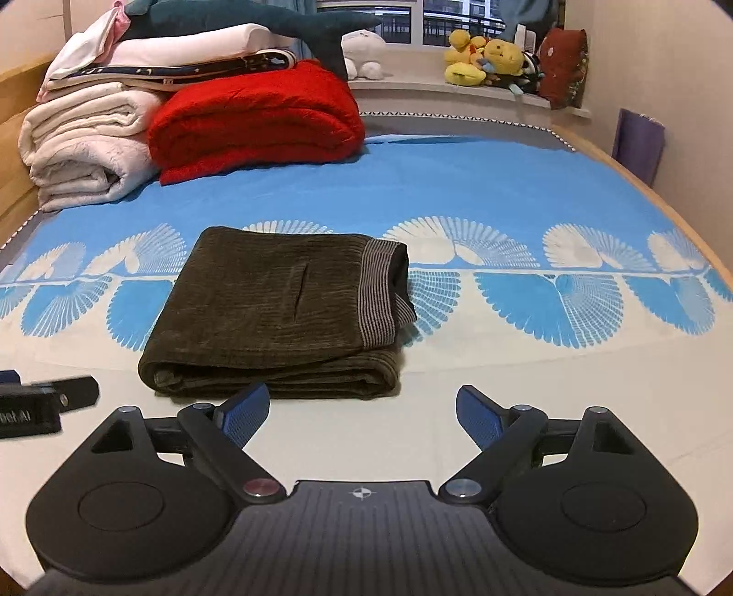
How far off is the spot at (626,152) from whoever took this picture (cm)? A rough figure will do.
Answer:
92
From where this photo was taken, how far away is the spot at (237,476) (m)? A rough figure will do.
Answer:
0.06
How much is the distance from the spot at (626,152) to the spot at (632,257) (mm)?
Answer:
776
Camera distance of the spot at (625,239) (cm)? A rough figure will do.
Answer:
58
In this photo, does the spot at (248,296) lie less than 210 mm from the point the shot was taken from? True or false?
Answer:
false
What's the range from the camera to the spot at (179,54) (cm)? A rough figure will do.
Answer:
65
